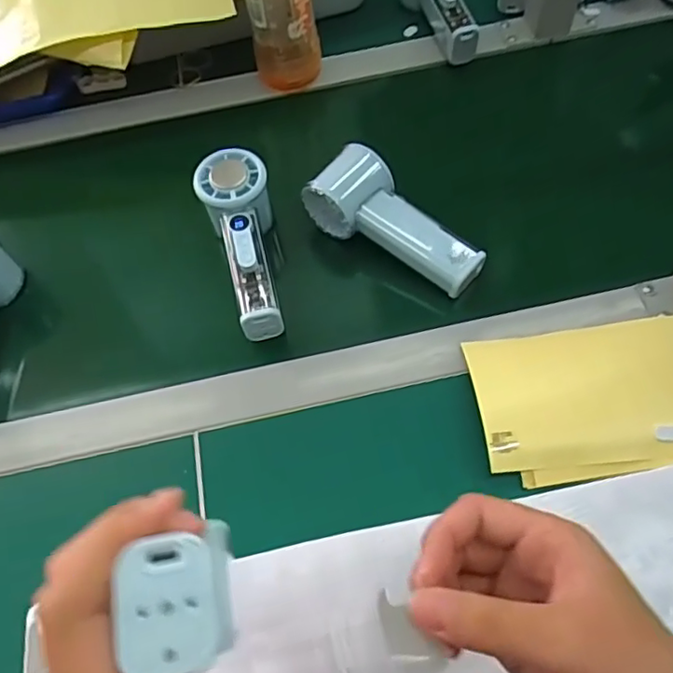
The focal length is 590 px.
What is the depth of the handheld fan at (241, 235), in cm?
47.5
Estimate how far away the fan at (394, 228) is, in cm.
46.6
